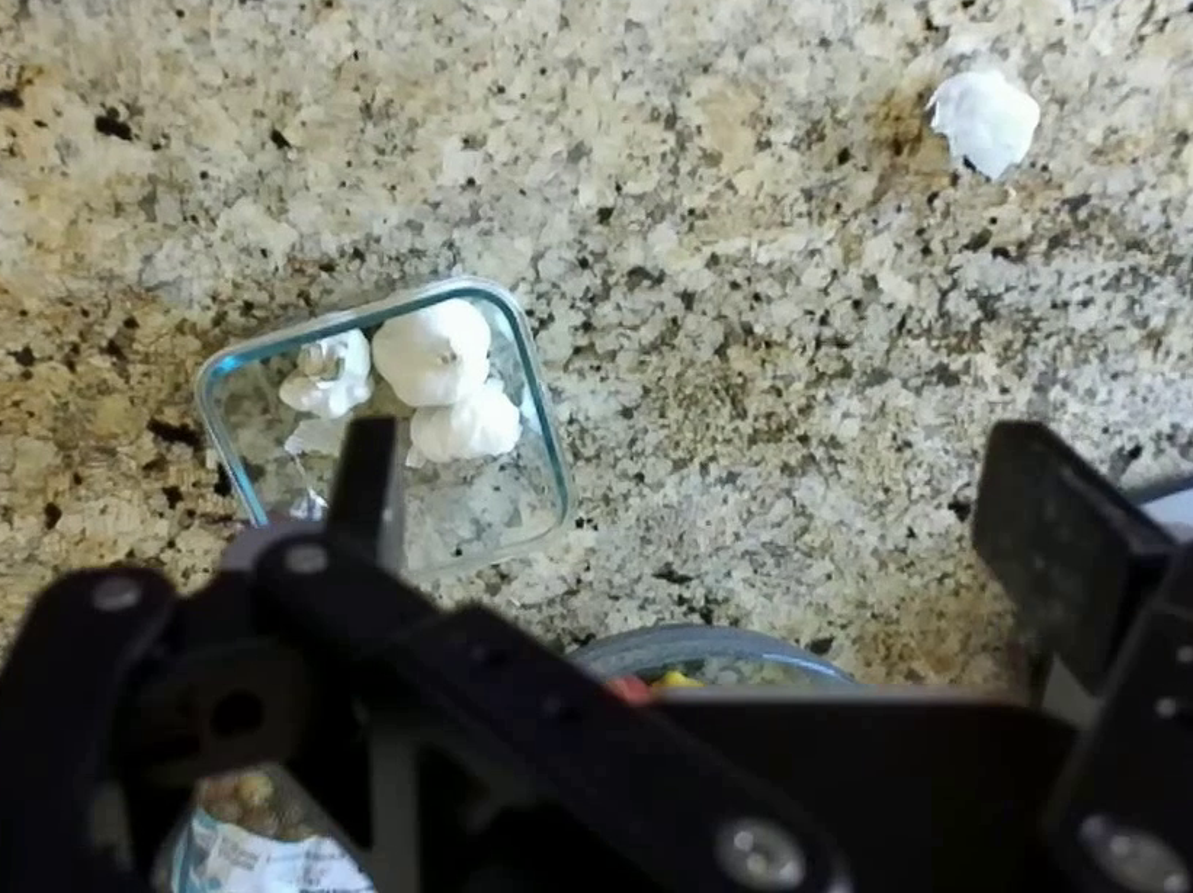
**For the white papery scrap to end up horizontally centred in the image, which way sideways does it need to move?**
left

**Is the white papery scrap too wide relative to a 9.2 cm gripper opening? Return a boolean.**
false

